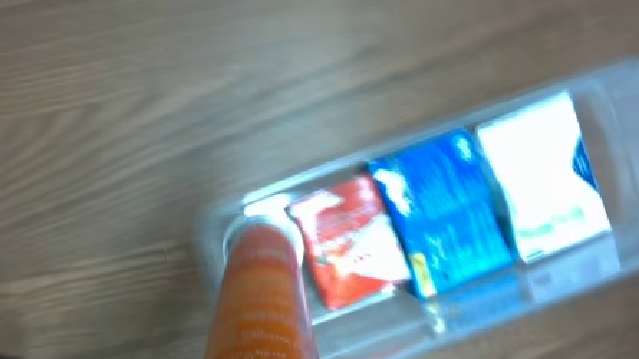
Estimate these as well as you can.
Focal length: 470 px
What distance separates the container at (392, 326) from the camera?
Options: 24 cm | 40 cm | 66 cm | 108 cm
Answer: 40 cm
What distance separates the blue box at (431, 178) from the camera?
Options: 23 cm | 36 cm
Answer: 36 cm
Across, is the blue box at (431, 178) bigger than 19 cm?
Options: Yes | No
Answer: No
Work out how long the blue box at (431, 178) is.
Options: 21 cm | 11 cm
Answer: 11 cm
